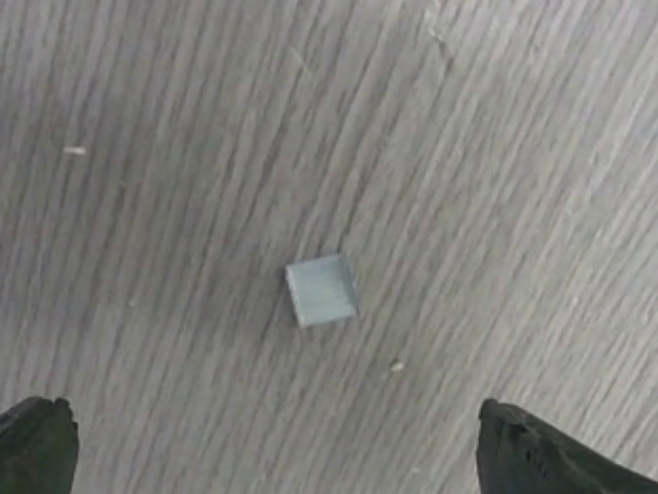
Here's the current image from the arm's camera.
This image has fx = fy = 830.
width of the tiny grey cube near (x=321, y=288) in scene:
1.3 cm
